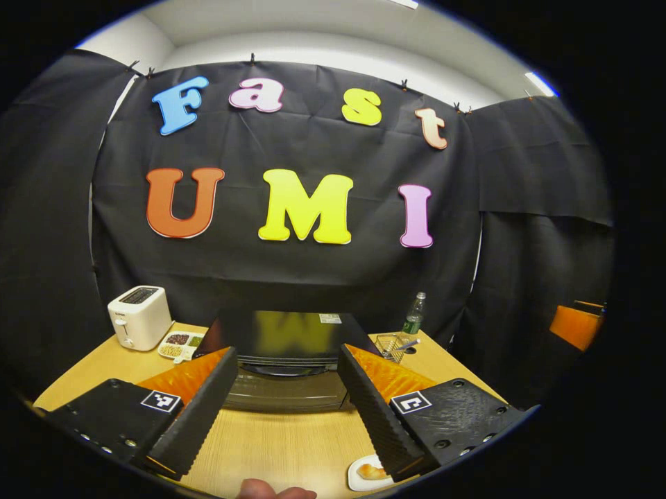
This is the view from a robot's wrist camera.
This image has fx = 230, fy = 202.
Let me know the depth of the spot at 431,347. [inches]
23.3 in.

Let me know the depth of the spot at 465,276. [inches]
34.7 in.

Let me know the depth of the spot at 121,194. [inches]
19.3 in.

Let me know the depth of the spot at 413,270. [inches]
33.6 in.

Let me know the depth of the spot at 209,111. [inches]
23.1 in.

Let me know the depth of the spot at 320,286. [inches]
30.1 in.

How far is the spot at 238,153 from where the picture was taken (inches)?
25.8 in.

